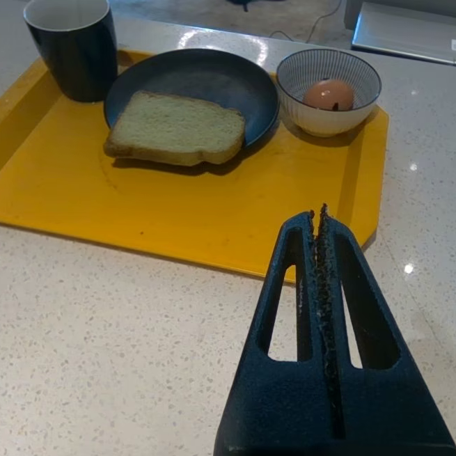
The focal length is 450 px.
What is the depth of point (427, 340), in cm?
37.9
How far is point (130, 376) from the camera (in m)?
0.351
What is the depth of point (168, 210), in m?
0.445
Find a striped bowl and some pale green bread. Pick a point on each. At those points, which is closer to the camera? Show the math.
Striped bowl: at (313, 65), depth ≈ 51.7 cm
Pale green bread: at (174, 129), depth ≈ 46.9 cm
Comparison: 46.9 < 51.7
Closer to the camera: pale green bread
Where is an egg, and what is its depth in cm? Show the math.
Location: (328, 95)
Edges: (304, 95), (354, 95)
Size in the image = 354 - 304 = 50 px
True size ≈ 5.6 cm
Distance = focal length · true size / size in the image = 450 · 5.6 / 50 = 50.4 cm
